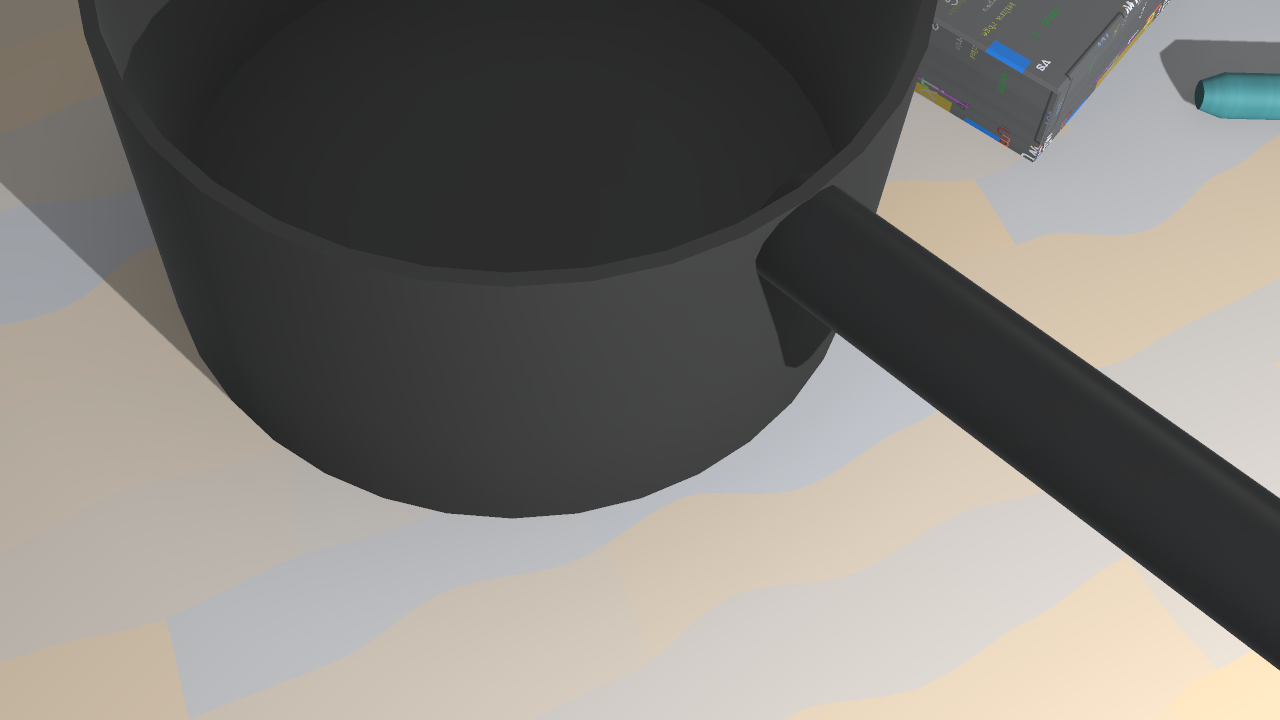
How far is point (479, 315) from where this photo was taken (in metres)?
0.340

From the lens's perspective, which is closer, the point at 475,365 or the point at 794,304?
the point at 475,365

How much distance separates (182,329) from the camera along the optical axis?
43.4 cm

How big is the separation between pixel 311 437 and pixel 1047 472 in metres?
0.165

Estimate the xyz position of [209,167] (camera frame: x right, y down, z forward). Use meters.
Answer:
(-0.103, -0.046, 0.453)

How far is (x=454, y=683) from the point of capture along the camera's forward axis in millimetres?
393

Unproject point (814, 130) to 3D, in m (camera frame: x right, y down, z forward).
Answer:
(0.043, -0.057, 0.468)

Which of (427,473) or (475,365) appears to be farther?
(427,473)

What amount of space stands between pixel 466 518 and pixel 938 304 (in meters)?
0.132

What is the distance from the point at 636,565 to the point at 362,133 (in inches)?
5.14

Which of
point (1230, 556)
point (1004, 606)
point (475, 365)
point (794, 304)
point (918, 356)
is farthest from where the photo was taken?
point (1004, 606)

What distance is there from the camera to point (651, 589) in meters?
0.406

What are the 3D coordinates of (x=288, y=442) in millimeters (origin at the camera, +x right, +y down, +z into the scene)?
(-77, 18, 415)

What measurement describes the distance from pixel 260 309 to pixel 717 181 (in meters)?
0.135

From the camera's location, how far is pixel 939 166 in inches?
18.48

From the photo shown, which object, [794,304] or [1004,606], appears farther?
[1004,606]

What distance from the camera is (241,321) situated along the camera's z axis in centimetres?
37.6

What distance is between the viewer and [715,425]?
404 mm

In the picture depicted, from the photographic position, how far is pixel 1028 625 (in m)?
0.406

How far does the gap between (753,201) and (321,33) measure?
0.387 feet

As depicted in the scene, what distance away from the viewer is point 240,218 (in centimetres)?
33.7

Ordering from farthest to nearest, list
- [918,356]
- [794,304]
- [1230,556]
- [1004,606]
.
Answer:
1. [1004,606]
2. [794,304]
3. [918,356]
4. [1230,556]

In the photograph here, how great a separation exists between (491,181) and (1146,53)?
0.175m
